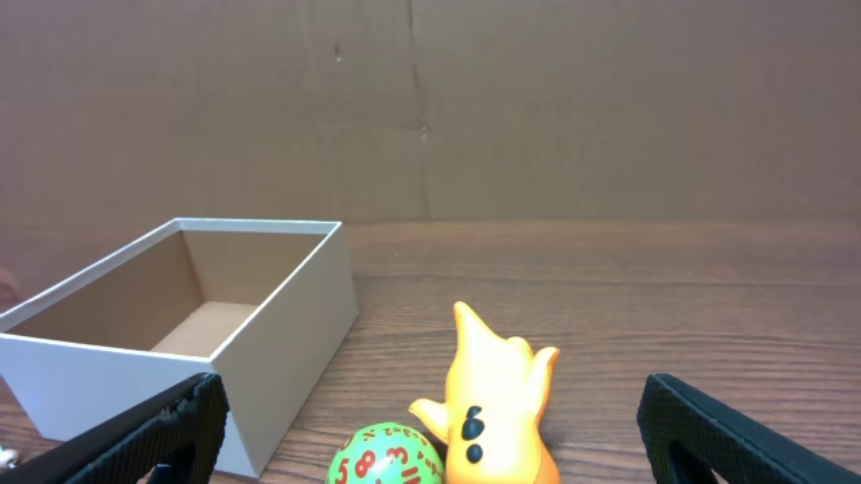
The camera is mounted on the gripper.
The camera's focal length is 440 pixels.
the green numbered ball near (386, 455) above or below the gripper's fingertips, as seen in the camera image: below
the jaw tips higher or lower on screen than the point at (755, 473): higher
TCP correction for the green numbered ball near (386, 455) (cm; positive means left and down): (2.1, 11.9)
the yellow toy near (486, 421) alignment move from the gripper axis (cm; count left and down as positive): (-3.2, 11.7)
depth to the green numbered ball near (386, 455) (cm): 21.9
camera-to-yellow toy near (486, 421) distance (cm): 23.6
